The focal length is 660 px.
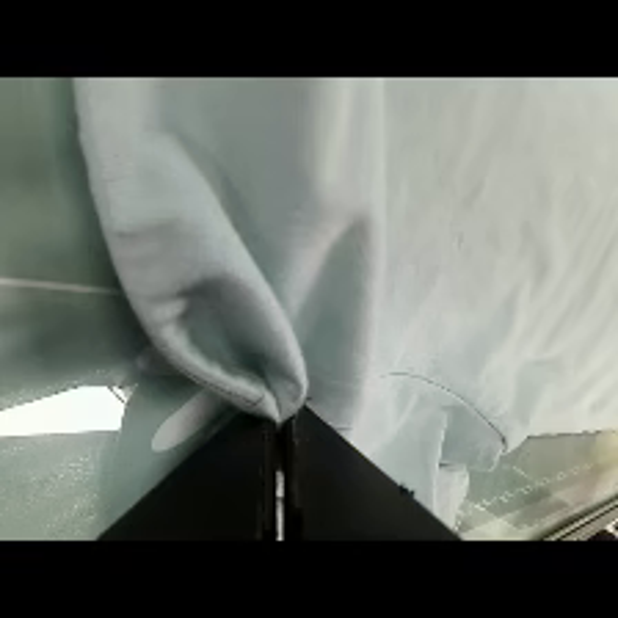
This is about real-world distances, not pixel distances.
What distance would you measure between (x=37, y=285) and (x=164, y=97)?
44 mm

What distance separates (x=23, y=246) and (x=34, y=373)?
0.029 metres

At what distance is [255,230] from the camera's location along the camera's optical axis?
0.156 metres

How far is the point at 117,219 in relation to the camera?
128 mm

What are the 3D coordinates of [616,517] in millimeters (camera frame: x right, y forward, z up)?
(341, 689, -205)

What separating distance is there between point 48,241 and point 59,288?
0.42 inches

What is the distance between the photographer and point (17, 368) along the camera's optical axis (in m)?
0.135

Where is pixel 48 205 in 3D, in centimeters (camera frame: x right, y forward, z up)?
(-4.4, 12.3, 2.1)

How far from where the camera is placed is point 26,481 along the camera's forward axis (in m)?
0.151

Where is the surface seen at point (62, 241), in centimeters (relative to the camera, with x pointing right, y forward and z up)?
(-4.4, 12.8, 1.5)

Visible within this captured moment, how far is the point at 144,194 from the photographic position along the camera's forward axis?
0.129 m

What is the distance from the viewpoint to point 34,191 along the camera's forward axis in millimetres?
120

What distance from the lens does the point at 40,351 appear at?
136 mm

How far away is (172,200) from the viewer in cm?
13.1

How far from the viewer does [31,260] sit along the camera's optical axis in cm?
12.6
